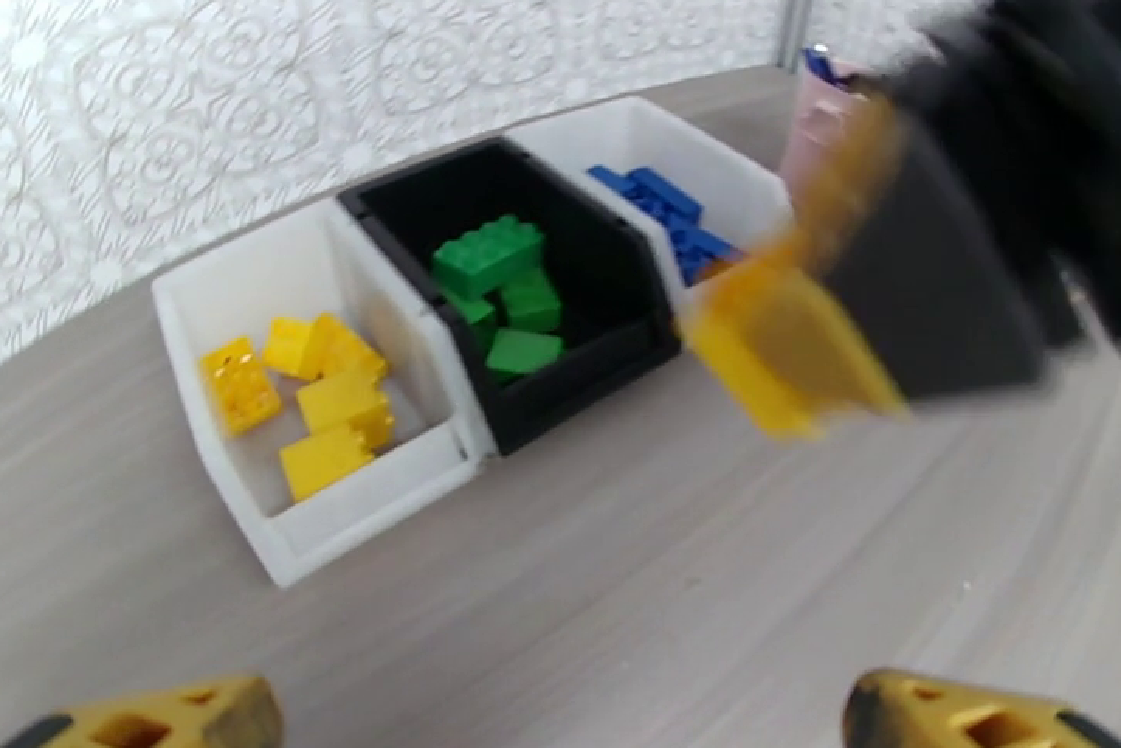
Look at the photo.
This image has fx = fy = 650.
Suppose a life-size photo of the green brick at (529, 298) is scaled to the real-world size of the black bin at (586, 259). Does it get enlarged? Yes.
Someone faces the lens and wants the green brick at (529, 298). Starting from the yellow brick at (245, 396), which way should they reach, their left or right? Left.
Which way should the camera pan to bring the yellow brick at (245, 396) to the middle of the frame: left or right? Left.
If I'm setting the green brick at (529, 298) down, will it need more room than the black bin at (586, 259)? No.
